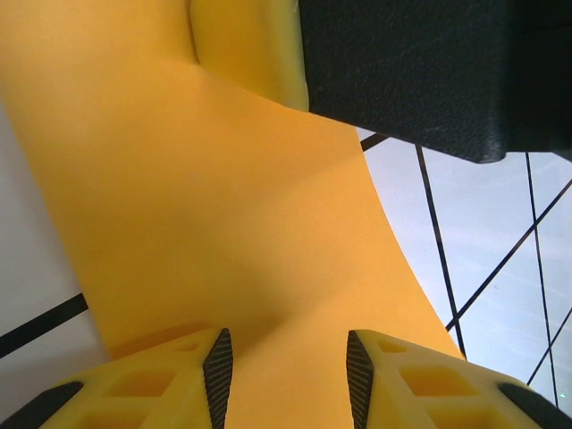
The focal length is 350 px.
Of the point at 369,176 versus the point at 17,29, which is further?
the point at 369,176

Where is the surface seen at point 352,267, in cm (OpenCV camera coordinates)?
(2.4, 1.8, 12.7)

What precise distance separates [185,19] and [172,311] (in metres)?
0.073

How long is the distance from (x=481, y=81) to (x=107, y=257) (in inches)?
3.19

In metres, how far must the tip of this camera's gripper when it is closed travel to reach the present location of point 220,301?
0.022

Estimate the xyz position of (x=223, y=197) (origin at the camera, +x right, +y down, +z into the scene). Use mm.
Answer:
(-16, -5, 96)

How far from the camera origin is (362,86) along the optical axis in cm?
6.0

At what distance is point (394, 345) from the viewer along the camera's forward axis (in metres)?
0.079

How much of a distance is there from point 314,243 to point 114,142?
0.214 feet

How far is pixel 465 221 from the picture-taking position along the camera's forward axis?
0.171 metres

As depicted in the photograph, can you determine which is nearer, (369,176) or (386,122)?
(386,122)

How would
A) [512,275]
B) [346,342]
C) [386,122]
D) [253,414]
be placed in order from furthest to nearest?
[512,275] > [346,342] > [253,414] > [386,122]

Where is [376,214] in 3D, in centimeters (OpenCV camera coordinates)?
(3.5, -0.1, 13.3)

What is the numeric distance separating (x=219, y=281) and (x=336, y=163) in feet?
0.180

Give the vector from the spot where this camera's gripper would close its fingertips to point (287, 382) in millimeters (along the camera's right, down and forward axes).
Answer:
(0, 19, 19)

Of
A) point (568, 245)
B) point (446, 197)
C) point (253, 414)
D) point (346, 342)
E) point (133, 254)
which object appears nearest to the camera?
point (133, 254)

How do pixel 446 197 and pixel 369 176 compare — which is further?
pixel 446 197

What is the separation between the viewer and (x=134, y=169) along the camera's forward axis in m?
0.082

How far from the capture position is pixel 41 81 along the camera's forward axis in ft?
0.231

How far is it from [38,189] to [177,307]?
0.135ft

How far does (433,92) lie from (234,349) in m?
0.083

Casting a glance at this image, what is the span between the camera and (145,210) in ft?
0.276

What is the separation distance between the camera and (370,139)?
0.128 metres

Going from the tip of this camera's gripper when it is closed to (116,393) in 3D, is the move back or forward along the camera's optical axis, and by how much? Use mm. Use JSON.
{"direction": "back", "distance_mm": 30}

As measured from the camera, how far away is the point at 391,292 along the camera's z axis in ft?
0.463

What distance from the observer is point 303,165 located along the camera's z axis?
111 mm

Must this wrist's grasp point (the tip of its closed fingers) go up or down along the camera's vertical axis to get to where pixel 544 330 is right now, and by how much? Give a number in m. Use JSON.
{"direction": "down", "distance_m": 0.045}
